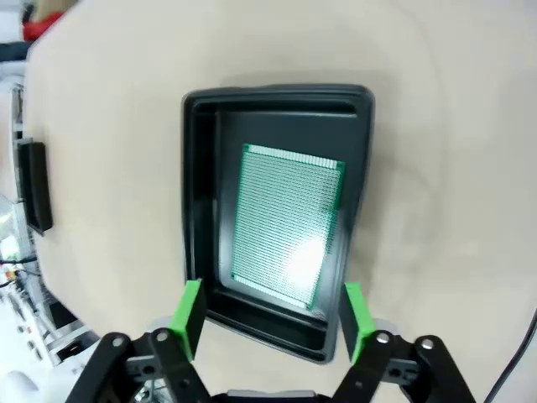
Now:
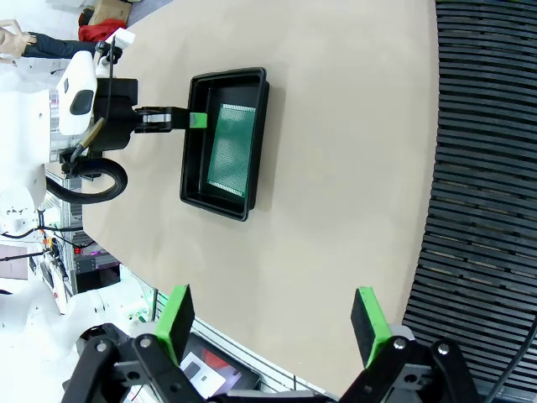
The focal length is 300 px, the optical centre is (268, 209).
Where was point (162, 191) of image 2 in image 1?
[147, 272]
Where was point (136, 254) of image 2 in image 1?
hidden
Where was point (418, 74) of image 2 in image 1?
out of view
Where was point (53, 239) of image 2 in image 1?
[15, 272]
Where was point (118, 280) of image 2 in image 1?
hidden
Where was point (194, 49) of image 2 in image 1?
[178, 37]
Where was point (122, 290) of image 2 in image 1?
hidden
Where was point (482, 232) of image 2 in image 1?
out of view
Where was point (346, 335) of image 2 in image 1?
out of view
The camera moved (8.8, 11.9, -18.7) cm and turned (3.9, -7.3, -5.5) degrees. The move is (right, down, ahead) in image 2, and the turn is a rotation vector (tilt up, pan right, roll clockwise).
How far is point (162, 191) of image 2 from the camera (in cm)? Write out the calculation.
Same point in image 1: (147, 272)
Lens distortion: too large to triangulate
Depth by eye ≈ 53.2 cm
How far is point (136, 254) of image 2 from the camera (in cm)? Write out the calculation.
Same point in image 1: hidden, so can't triangulate
Depth by eye ≈ 62.1 cm
